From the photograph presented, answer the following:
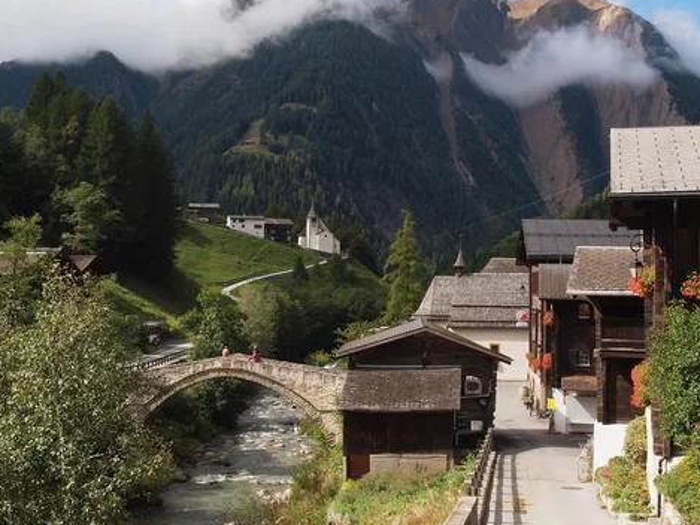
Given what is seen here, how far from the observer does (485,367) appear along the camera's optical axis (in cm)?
3217

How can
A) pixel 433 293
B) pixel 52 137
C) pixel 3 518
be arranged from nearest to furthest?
pixel 3 518 < pixel 433 293 < pixel 52 137

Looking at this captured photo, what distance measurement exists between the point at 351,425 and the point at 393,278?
48756 millimetres

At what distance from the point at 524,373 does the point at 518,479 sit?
95.2 feet

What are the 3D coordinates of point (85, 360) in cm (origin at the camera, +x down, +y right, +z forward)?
(250, -675, 2116)

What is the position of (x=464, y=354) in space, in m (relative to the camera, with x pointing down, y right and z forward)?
(3.61, 4.52, 32.12)

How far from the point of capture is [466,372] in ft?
106

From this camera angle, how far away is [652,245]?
1851 centimetres

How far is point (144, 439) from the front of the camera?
2198cm

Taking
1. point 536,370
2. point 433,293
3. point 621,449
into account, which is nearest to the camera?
point 621,449

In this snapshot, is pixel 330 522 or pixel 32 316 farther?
pixel 32 316

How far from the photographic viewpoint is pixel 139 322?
50.7 meters

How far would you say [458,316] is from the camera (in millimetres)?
52128

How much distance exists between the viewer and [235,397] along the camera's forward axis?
53.1 metres

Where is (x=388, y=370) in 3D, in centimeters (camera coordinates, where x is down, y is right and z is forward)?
(422, 152, 3199)

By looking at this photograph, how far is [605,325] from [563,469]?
16.7 feet

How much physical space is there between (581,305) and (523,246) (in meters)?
11.2

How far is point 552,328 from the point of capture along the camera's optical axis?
124ft

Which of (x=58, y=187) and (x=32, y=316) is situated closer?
(x=32, y=316)

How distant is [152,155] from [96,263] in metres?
25.5

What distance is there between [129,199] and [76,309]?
47.7 metres

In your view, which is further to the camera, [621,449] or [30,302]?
[30,302]

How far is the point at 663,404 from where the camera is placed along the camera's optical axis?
15.1 m
